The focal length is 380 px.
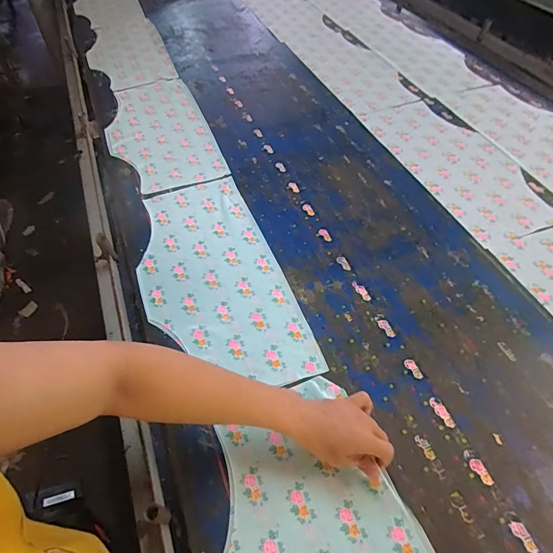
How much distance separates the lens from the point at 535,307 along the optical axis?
69.4 cm

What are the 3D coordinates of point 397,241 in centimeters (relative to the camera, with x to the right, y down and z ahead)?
(23.6, -6.9, 77.6)

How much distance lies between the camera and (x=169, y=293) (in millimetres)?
681

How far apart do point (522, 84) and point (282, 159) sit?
83.6 centimetres

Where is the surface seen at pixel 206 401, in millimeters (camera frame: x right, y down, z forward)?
(-80, 141, 423)

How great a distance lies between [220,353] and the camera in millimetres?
607

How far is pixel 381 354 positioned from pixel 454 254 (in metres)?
0.27

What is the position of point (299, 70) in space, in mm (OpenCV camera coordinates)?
(71, -678, 1282)

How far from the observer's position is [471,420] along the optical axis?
1.848 feet

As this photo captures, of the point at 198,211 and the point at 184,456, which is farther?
the point at 198,211

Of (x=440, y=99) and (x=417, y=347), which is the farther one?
(x=440, y=99)

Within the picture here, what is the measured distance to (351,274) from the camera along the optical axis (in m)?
0.72

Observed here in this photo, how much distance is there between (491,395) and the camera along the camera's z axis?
587 millimetres

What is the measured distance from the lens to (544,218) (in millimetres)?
832

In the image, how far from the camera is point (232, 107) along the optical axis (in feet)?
3.57

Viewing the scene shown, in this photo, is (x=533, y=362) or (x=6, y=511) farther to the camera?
(x=533, y=362)

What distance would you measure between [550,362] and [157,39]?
1.47 metres

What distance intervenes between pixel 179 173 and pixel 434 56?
100.9 cm

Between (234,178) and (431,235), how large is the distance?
0.44 meters

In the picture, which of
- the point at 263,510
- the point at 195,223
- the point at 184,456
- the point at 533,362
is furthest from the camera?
the point at 195,223

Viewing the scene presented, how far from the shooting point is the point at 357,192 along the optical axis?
87.3cm

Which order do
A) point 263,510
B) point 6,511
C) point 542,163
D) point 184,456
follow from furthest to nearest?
point 542,163 > point 184,456 > point 263,510 > point 6,511

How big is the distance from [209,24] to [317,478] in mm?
1654
